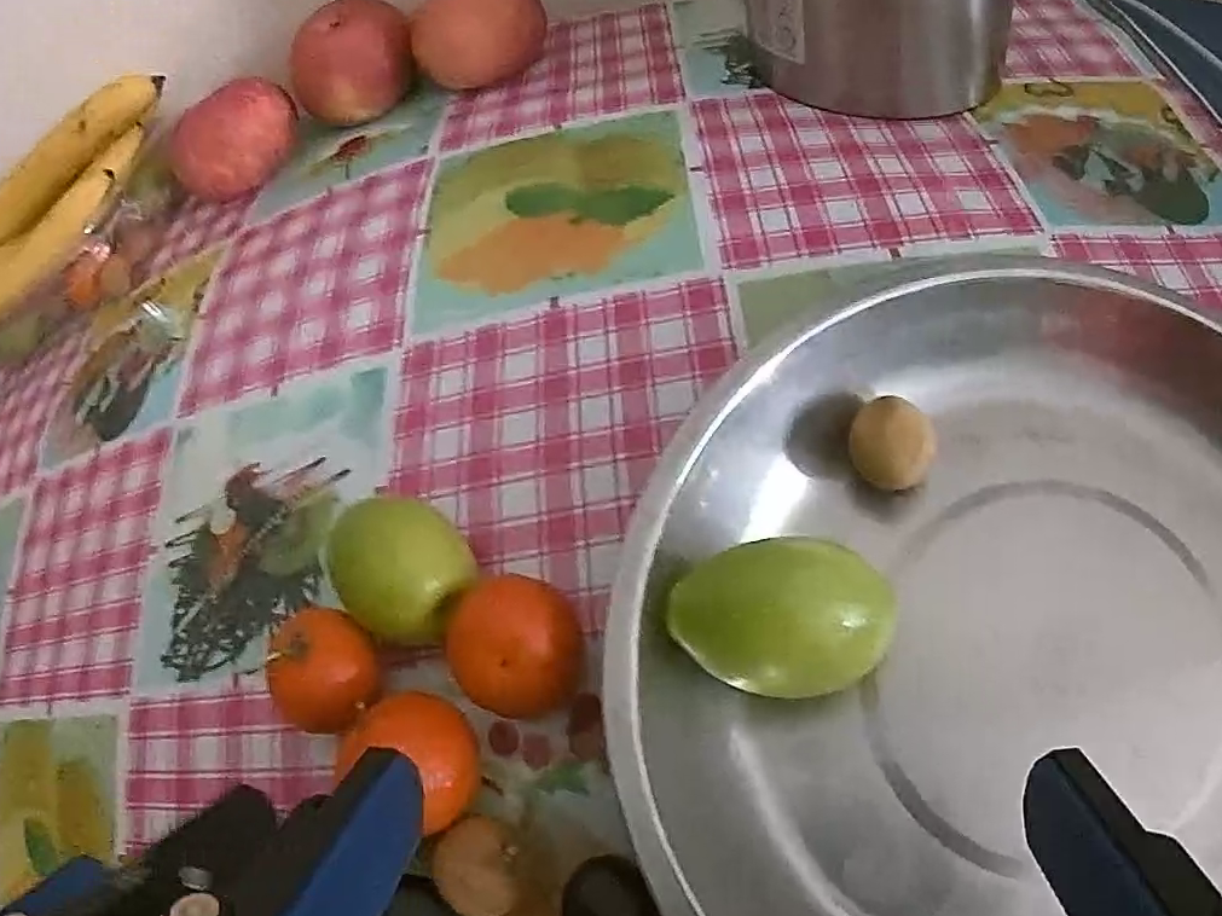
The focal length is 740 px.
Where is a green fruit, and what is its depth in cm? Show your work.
Position in the image: (779, 619)
Edges: (666, 618), (895, 618)
Size in pixels = 895 − 666 = 229 px
True size ≈ 5.4 cm
Depth = focal length × true size / size in pixels = 740 × 5.4 / 229 = 17.4 cm
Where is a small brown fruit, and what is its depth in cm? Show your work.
Position in the image: (892, 439)
Edges: (871, 485), (911, 404)
Size in pixels = √((911 − 871)² + (485 − 404)²) = 90 px
True size ≈ 2.6 cm
Depth = focal length × true size / size in pixels = 740 × 2.6 / 90 = 21.4 cm
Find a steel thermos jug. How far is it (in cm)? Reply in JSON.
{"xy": [845, 7], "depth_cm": 24.0}
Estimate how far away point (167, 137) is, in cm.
31.6
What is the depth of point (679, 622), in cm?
17.3
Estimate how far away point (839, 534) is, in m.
0.208
